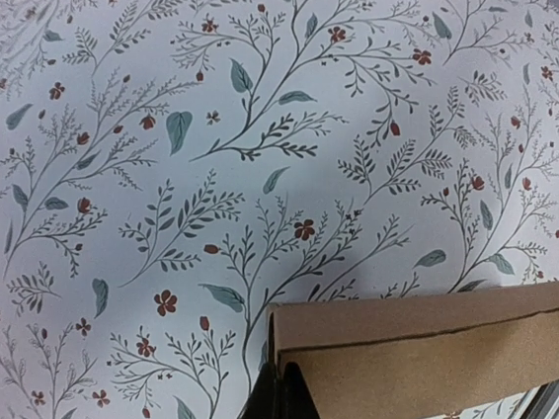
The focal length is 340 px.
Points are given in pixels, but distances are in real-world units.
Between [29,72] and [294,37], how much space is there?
0.247 metres

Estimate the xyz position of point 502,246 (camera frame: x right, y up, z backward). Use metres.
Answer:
(0.176, -0.030, -0.226)

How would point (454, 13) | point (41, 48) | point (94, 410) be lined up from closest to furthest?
point (94, 410)
point (41, 48)
point (454, 13)

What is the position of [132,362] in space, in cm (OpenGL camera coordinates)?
(-10.1, -10.6, -20.2)

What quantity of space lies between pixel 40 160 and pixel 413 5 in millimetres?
356

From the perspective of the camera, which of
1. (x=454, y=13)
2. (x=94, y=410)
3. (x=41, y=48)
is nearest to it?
(x=94, y=410)

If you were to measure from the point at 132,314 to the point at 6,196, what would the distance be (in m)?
0.152

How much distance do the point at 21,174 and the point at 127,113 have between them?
0.108m

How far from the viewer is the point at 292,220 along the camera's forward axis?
0.731 ft

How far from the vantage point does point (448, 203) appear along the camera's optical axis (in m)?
0.230

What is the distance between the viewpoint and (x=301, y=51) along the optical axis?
0.246m

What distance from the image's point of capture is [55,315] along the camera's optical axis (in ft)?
0.669

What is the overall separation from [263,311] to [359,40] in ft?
0.735

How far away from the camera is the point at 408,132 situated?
23.7 cm

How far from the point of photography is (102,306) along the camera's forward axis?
0.207 m

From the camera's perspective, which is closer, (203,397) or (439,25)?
(203,397)

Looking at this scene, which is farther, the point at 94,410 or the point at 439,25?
the point at 439,25

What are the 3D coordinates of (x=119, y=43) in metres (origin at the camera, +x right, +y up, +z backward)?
(-0.137, 0.141, -0.243)

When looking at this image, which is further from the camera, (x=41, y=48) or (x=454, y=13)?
(x=454, y=13)

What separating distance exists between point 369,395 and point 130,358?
16.6 cm

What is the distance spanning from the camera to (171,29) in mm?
246

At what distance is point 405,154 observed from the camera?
23.4 cm

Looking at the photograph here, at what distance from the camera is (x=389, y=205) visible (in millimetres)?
227
